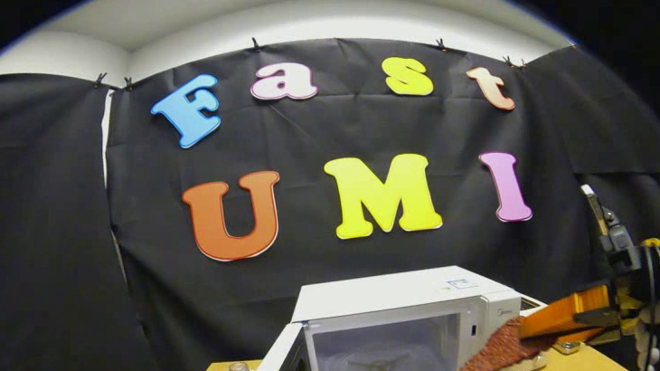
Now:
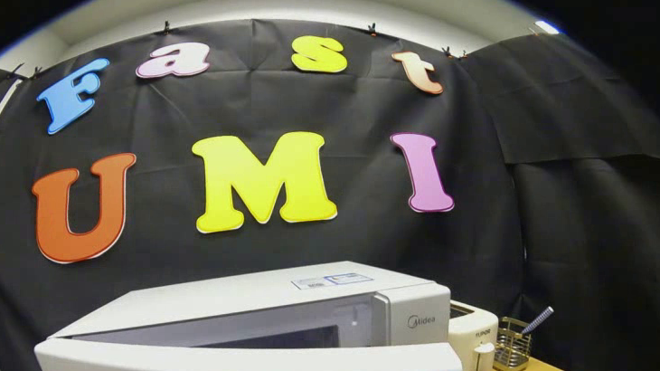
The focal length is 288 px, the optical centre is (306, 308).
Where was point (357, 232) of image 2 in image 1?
[458, 238]
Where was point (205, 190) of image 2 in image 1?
[340, 204]
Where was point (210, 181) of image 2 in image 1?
[343, 197]
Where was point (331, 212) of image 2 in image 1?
[438, 222]
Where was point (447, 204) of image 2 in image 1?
[526, 215]
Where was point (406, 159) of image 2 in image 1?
[493, 176]
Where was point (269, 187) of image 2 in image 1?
[390, 202]
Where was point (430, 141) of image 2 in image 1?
[511, 158]
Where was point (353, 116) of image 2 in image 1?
[447, 137]
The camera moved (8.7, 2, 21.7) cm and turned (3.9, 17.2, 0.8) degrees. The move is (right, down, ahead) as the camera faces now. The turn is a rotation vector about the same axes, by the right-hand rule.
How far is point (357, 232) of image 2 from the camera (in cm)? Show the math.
Match in image 1: (458, 238)
Lens distortion: too large to triangulate
Depth ~ 68.6 cm
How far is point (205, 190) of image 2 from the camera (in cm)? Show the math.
Match in image 1: (340, 204)
Lens distortion: too large to triangulate
Depth ~ 57.7 cm
